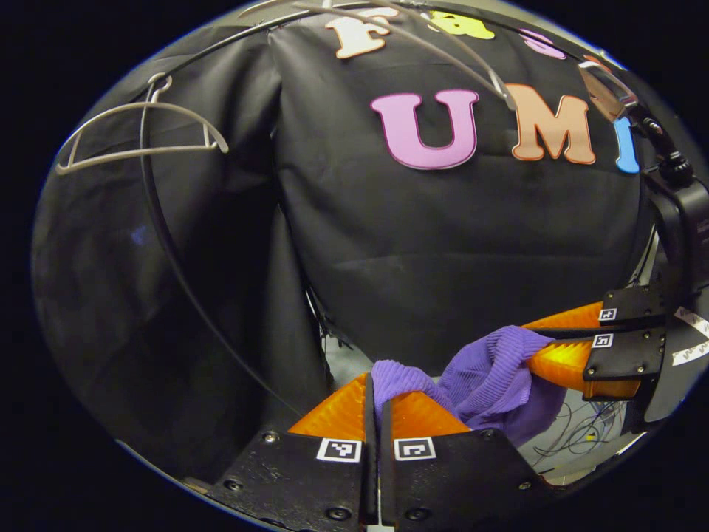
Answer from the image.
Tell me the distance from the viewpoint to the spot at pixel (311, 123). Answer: 58.1 cm.
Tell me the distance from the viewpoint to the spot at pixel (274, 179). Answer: 65.5 cm.
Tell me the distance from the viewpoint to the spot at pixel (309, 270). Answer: 73.9 cm.
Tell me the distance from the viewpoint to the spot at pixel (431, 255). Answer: 62.9 cm.
